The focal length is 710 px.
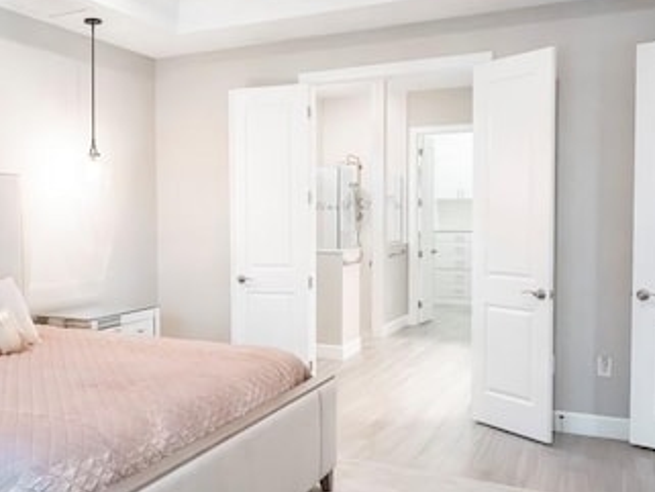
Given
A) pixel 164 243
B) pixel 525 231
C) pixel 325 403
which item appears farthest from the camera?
pixel 164 243

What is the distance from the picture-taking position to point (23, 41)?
4.22 metres

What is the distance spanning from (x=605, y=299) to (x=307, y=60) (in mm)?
2483

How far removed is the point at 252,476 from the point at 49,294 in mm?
2526

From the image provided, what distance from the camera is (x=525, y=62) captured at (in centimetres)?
430

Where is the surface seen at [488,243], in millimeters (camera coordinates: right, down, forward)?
(954, -13, 4531)

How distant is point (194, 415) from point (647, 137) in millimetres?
2980

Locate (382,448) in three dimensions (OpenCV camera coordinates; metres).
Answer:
(0.29, 1.12, 4.04)

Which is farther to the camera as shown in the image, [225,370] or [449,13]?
[449,13]

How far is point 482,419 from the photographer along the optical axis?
4.57 meters

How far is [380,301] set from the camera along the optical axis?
301 inches

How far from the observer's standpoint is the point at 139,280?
5.42 metres

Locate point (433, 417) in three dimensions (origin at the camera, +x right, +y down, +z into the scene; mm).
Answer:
(654, 1098, 4709)

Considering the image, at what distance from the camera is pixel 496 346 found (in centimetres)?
451

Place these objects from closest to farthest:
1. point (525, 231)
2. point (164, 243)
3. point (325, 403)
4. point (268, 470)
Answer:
point (268, 470) → point (325, 403) → point (525, 231) → point (164, 243)

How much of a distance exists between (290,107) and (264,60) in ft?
1.59

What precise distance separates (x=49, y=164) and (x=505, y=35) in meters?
3.01

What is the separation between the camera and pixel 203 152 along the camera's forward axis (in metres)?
5.43

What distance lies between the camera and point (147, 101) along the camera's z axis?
17.9 feet

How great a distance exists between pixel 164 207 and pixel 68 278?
3.85 ft

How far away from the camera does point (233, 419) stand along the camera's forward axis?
8.63 feet
